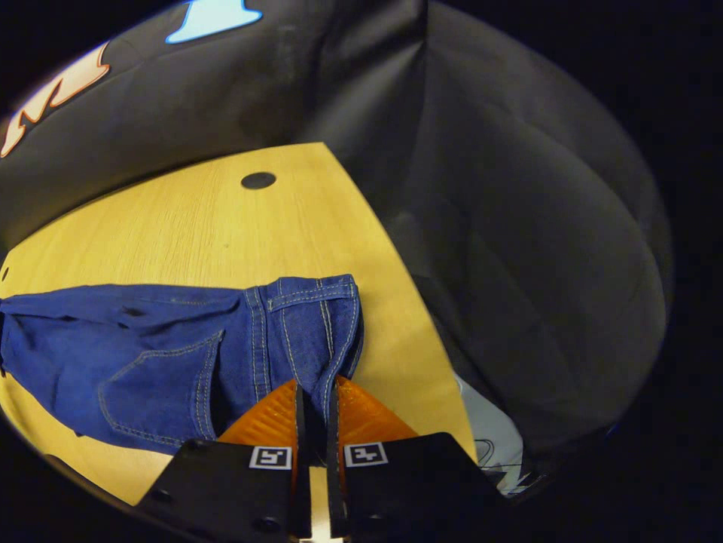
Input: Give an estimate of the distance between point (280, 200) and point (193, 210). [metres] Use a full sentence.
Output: The 3D distance between point (280, 200) and point (193, 210) comes to 0.098m.
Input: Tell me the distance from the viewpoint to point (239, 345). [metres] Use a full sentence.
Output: The estimated depth of point (239, 345) from the camera is 0.126m.
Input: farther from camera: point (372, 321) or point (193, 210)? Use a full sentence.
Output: Between point (372, 321) and point (193, 210), the one lying at greater depth is point (193, 210).
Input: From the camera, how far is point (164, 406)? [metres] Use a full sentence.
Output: Relative to the camera, point (164, 406) sits at a depth of 0.086m.
